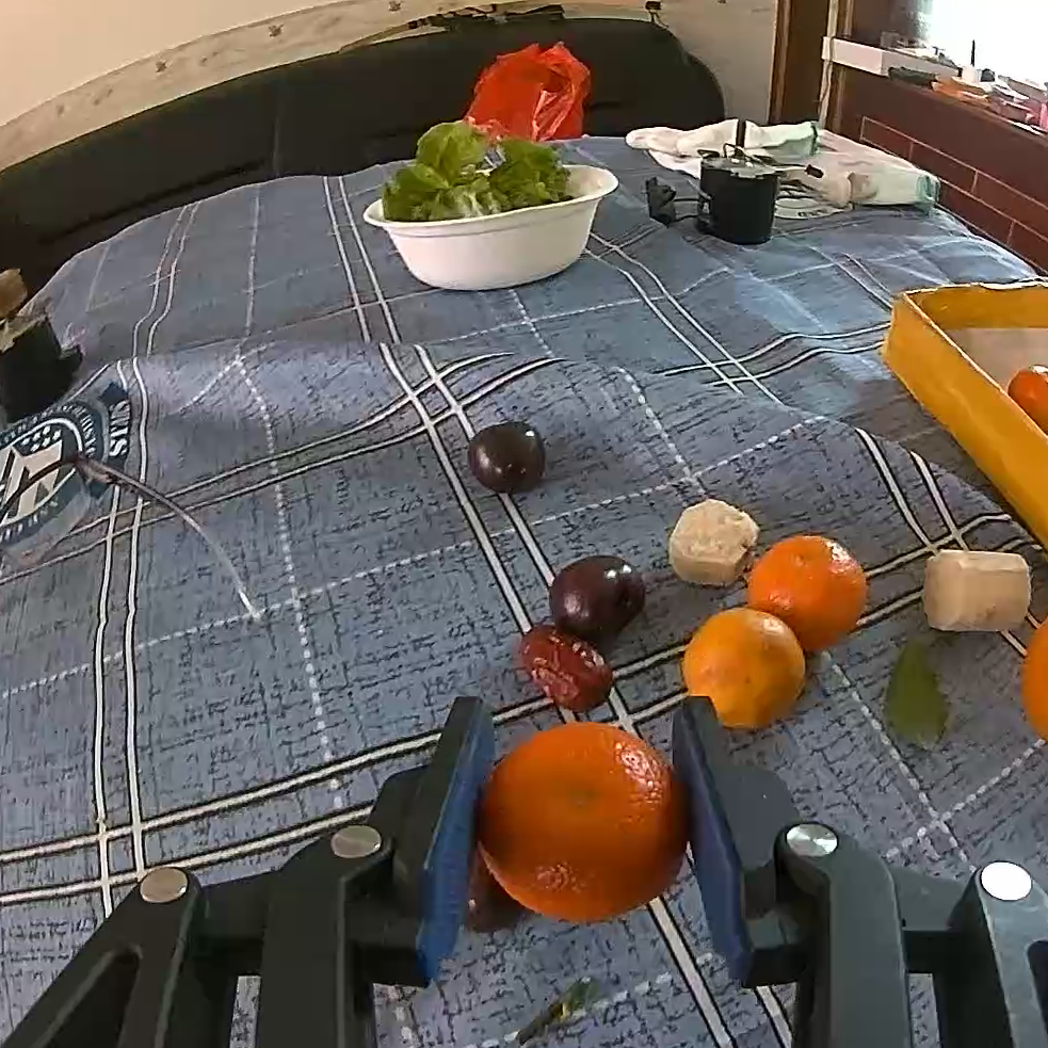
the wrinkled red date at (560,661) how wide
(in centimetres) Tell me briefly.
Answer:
About 1.9 centimeters, judging by the image.
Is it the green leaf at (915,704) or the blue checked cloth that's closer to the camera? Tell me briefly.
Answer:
It's the green leaf.
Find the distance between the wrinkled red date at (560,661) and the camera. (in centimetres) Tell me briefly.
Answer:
Around 18.4 centimeters.
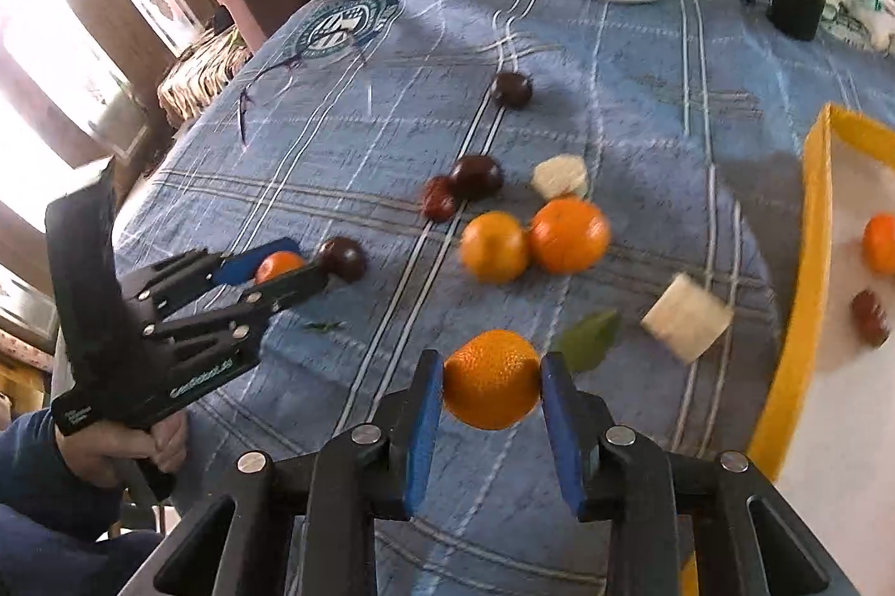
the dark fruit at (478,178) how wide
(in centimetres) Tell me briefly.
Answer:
About 2.9 centimeters, judging by the image.
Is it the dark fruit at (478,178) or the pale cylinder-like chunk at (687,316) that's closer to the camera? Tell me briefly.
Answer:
It's the pale cylinder-like chunk.
